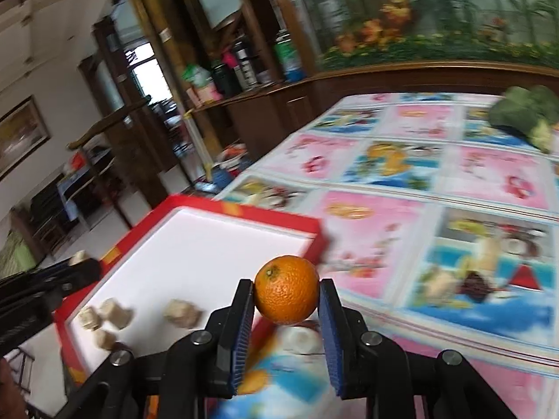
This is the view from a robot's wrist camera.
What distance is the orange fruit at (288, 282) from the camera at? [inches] It's about 4.3 inches away.
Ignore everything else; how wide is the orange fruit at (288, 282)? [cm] 2.8 centimeters, roughly.
